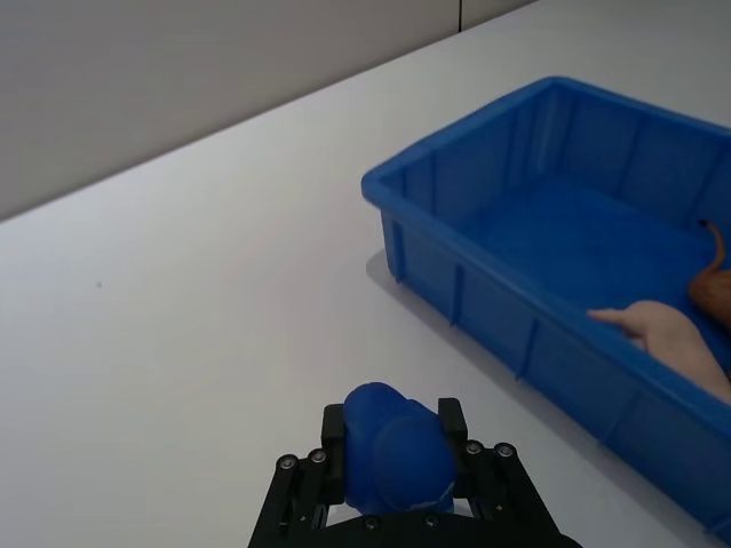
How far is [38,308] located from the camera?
11.97 inches

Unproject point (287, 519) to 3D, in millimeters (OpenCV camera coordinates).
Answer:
(-22, 71, 129)

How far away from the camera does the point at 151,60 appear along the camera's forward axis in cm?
39.3

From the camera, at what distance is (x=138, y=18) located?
37.0cm

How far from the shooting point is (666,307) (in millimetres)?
213

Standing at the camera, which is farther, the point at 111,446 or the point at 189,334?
the point at 189,334

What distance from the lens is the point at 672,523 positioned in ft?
0.600

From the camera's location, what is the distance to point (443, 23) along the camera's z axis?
566mm

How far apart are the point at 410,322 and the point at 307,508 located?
0.150 metres

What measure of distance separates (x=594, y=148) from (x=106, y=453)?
0.347 meters

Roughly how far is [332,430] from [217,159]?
328mm

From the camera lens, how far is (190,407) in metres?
0.243

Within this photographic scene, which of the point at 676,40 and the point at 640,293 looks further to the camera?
the point at 676,40

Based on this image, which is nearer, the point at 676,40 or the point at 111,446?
the point at 111,446

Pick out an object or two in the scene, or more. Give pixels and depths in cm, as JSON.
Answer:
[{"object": "blue doll", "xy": [391, 447], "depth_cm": 14.1}]

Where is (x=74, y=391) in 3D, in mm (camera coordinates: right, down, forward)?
(-165, 67, 256)

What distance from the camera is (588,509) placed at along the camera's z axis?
19.0 cm

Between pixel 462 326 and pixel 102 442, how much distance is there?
0.201 metres
